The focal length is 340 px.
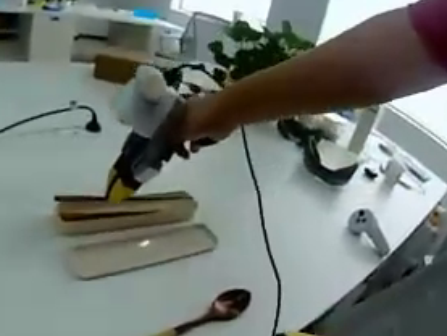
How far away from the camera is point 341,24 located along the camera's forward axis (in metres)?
2.67

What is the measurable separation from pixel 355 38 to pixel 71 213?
1.438 ft

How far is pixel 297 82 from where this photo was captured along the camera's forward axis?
0.36 meters

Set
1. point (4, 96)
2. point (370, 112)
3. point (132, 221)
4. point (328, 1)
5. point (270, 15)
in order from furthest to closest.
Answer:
point (270, 15) > point (328, 1) > point (370, 112) > point (4, 96) > point (132, 221)

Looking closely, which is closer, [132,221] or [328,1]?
[132,221]

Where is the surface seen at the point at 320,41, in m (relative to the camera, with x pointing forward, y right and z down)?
(2.828, 0.920, -1.099)

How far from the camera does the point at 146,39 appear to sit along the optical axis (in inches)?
130.90

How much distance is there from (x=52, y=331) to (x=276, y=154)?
798 millimetres

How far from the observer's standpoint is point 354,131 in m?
1.33

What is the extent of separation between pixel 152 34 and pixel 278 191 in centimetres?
294.2

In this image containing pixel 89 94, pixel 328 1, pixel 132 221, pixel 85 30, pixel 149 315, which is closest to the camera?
pixel 149 315

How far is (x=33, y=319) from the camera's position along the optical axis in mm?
302

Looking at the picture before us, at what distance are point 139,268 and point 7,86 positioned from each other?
2.395 feet

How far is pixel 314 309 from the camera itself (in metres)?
0.49

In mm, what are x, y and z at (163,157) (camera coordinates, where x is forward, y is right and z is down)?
(431, -76, -13)

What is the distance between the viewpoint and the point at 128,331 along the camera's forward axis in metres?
0.34

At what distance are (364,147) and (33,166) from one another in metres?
1.36

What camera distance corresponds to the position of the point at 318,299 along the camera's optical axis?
1.678 feet

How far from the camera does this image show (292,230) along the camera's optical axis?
26.14 inches

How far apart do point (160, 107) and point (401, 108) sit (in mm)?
2479

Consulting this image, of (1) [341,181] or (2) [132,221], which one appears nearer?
(2) [132,221]

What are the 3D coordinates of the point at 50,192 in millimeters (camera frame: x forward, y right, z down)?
(497, -275, 40)

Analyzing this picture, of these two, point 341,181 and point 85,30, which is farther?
point 85,30
